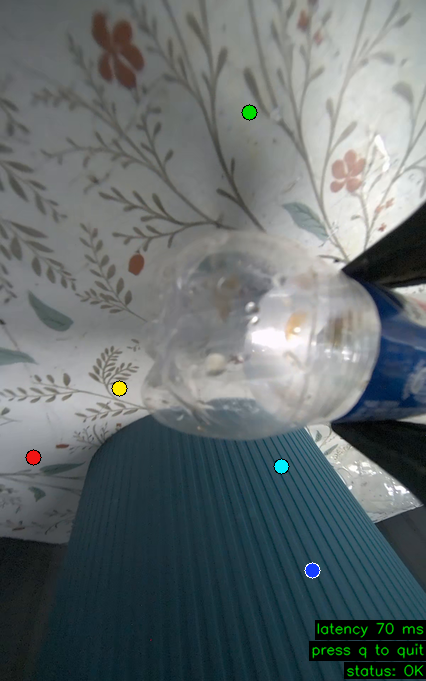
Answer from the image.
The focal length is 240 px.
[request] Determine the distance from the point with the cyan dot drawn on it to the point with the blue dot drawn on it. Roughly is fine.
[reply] About 5 cm
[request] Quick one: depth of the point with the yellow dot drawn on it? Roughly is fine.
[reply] About 16 cm
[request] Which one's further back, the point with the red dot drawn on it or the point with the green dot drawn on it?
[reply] The point with the red dot drawn on it
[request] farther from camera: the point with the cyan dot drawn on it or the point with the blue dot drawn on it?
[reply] The point with the cyan dot drawn on it
